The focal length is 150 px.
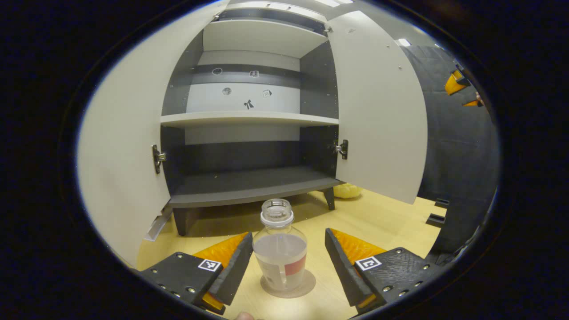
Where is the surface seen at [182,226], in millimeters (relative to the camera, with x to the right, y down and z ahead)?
(-271, 191, 267)

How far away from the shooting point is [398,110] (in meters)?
0.226

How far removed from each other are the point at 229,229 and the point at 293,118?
0.383 m

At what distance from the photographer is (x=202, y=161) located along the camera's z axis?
49.8 centimetres

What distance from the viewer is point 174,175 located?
31.8 cm

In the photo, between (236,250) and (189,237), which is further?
(189,237)

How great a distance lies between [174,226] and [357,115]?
66.5cm

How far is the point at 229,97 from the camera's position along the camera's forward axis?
0.509 metres

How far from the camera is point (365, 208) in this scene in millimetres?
442

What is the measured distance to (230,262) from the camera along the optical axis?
7.9cm

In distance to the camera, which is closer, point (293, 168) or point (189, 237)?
point (189, 237)

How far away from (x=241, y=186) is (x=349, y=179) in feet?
1.042

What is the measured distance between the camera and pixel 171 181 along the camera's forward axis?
0.944 feet

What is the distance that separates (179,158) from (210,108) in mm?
262

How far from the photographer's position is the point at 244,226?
35.9 cm

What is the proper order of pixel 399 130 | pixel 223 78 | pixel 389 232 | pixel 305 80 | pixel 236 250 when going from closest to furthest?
pixel 236 250, pixel 399 130, pixel 389 232, pixel 223 78, pixel 305 80

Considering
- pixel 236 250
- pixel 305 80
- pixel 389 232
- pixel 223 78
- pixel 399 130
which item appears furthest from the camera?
pixel 305 80

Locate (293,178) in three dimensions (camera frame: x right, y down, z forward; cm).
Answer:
(2.9, 5.9, 46.5)

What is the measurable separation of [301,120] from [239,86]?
37.2cm

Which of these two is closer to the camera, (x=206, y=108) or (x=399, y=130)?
(x=399, y=130)

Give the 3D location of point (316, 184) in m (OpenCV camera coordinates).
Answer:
(0.092, 0.071, 0.397)

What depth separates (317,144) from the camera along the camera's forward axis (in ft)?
1.740

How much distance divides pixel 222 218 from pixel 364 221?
1.485 feet
